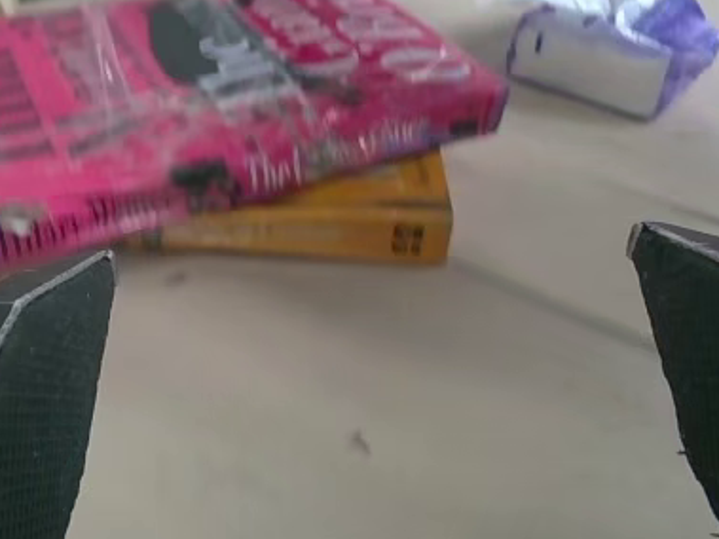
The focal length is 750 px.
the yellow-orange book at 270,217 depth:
11.8 inches
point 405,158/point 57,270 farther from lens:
point 405,158
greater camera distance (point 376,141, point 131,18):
point 131,18
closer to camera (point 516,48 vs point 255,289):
point 255,289
